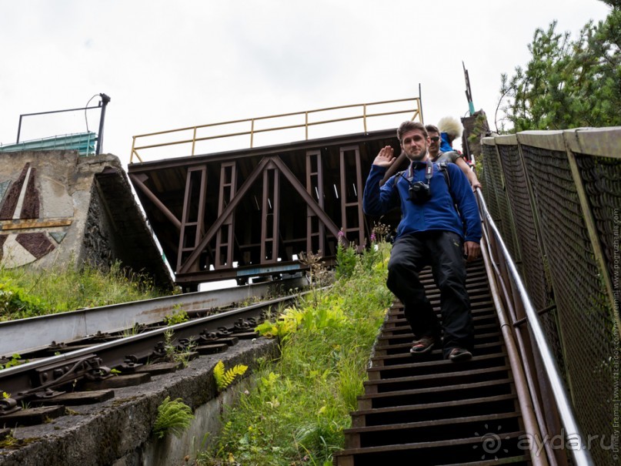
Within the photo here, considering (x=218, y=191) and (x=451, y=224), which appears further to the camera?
(x=218, y=191)

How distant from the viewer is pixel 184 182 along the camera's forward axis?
15.6m

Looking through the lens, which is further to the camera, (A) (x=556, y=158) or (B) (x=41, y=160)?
(B) (x=41, y=160)

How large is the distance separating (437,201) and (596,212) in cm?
243

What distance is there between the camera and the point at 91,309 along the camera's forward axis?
6.66m

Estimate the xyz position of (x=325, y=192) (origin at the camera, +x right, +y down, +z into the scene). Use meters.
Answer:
(0.42, -1.17, 16.06)

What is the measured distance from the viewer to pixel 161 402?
321 cm

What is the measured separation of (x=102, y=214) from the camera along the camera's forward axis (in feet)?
43.1

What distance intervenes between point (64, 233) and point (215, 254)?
3.46m

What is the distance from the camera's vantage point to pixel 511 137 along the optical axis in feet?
11.1

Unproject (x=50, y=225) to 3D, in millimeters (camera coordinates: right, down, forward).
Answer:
(-5566, -165, 12016)

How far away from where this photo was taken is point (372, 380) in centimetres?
350

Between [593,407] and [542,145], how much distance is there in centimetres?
98

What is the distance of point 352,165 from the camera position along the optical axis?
1488 centimetres

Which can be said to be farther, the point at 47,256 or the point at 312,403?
the point at 47,256

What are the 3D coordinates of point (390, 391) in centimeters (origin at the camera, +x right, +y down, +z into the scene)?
(50, 99, 352)

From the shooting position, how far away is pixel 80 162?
42.2 ft

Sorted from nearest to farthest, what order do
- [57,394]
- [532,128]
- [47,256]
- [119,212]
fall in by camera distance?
[57,394] < [532,128] < [47,256] < [119,212]

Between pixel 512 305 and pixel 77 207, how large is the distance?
10780 mm

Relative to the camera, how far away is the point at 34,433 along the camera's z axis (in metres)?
2.44

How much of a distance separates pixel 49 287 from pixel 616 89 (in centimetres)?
862

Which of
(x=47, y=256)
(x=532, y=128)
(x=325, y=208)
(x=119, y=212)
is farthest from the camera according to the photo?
(x=325, y=208)

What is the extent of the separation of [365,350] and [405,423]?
1.80 metres
